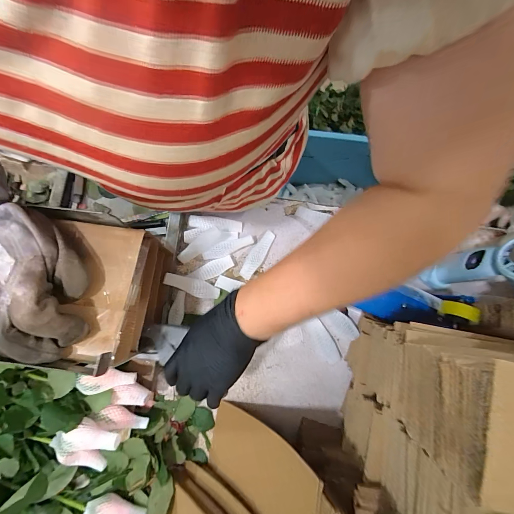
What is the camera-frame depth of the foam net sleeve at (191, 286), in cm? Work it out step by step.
Edge pixels: (164, 277), (219, 295)
Actual span across the line of sight ≈ 9.2 cm
Span in pixels = √((219 - 164)² + (295 - 277)²) = 58 px
Focal length ≈ 280 px
Depth = focal length × actual span / span in pixels = 280 × 9.2 / 58 = 44.4 cm
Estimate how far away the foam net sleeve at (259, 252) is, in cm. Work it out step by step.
Edge pixels: (274, 233), (241, 277)
Actual span across the line of sight ≈ 9.2 cm
Span in pixels = √((274 - 241)² + (277 - 233)²) = 55 px
Depth = focal length × actual span / span in pixels = 280 × 9.2 / 55 = 46.8 cm
